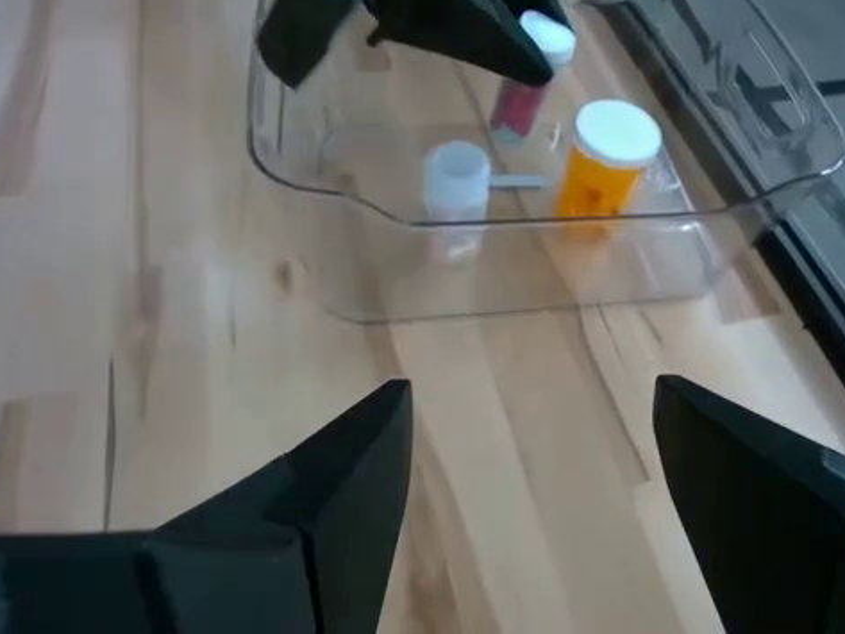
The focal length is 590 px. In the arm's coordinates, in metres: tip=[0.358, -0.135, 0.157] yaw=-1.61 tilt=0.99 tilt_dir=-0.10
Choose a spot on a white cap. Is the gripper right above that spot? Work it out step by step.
White cap: pixel (615, 127)
Going straight down, the gripper lands at: (475, 580)
Offset right in the image ~ 0.061 m
Offset up in the image ~ 0.201 m
Image right, in the arm's axes = (cos(yaw), sin(yaw)) = (cos(-1.61), sin(-1.61)) = (-0.039, -0.999)
Image up, in the arm's axes = (-sin(yaw), cos(yaw)) = (0.999, -0.039)
Move = offset right * image right + offset up * image up = 0.061 * (-0.039, -0.999) + 0.201 * (0.999, -0.039) = (0.198, -0.069) m
New position = tip + move = (0.358, -0.135) + (0.198, -0.069) = (0.556, -0.204) m
Distance to move = sqrt(0.198**2 + (-0.069)**2) = 0.210 m
Lined up (within 0.02 m)? 0.210 >= 0.02, so no
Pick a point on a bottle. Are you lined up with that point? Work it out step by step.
Bottle: pixel (520, 97)
Going straight down, the gripper lands at: (475, 580)
Offset right in the image ~ 0.009 m
Offset up in the image ~ 0.194 m
Image right, in the arm's axes = (cos(yaw), sin(yaw)) = (cos(-1.61), sin(-1.61)) = (-0.039, -0.999)
Image up, in the arm's axes = (-sin(yaw), cos(yaw)) = (0.999, -0.039)
Move = offset right * image right + offset up * image up = 0.009 * (-0.039, -0.999) + 0.194 * (0.999, -0.039) = (0.193, -0.017) m
New position = tip + move = (0.358, -0.135) + (0.193, -0.017) = (0.551, -0.152) m
Distance to move = sqrt(0.193**2 + (-0.017)**2) = 0.194 m
Lined up (within 0.02 m)? 0.194 >= 0.02, so no
